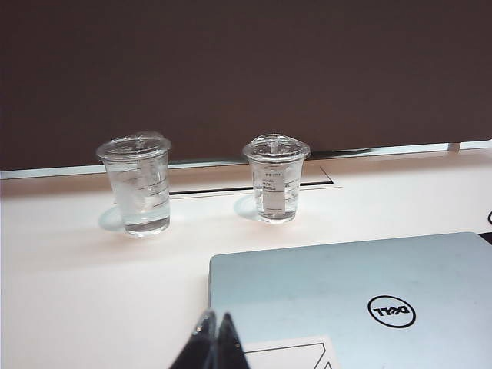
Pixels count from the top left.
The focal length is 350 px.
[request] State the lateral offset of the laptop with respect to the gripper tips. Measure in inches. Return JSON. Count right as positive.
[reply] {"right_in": 5.5}
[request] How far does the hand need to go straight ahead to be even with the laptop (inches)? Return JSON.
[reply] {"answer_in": 6.6}
